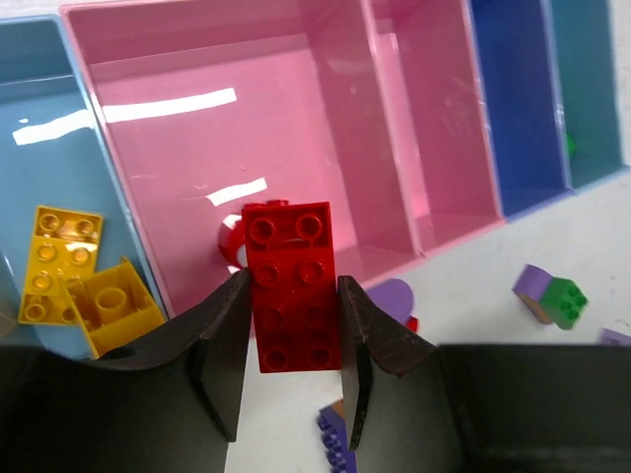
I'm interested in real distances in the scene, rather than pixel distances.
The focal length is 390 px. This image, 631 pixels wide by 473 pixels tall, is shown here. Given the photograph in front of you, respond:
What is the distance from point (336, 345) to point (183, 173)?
160 mm

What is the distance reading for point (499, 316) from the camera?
0.385 metres

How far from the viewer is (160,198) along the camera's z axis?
0.799ft

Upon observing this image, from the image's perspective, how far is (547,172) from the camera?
31.1 centimetres

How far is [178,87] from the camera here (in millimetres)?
243

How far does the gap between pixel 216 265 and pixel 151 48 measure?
5.39 inches

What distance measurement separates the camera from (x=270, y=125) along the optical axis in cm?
26.9

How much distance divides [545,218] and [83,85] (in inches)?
16.26

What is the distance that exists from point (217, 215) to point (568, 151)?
1.041 ft

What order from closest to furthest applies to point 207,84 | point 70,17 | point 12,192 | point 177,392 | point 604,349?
1. point 604,349
2. point 177,392
3. point 70,17
4. point 12,192
5. point 207,84

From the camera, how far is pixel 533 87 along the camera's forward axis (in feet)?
0.982

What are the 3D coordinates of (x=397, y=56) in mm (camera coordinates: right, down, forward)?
(64, -141, 307)

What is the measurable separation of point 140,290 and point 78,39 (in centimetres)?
12.5

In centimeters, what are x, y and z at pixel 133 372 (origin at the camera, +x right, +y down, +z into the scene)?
(-2.4, 1.8, 5.0)

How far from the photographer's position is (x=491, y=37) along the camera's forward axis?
31.6cm

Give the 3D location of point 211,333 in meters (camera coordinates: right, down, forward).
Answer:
(-0.024, 0.022, 0.088)

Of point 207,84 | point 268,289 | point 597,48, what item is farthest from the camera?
point 597,48

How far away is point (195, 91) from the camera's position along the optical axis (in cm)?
24.7

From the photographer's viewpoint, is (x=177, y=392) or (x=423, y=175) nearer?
(x=177, y=392)

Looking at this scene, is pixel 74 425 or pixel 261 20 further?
pixel 261 20

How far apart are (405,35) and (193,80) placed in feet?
0.531

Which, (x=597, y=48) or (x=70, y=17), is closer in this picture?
(x=70, y=17)

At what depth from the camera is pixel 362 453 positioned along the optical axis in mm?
77
